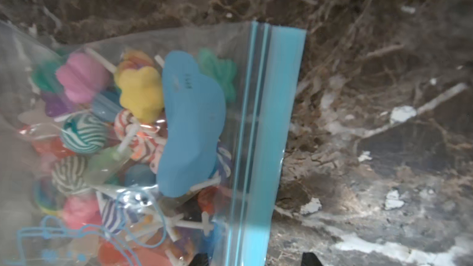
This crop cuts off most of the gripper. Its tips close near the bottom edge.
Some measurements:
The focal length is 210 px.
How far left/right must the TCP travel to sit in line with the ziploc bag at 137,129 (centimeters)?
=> The horizontal offset in the image from the tool tip to the ziploc bag at 137,129 is 5.7cm left.
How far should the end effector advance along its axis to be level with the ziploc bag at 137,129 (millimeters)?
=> To be level with the ziploc bag at 137,129, the gripper must still advance 32mm.
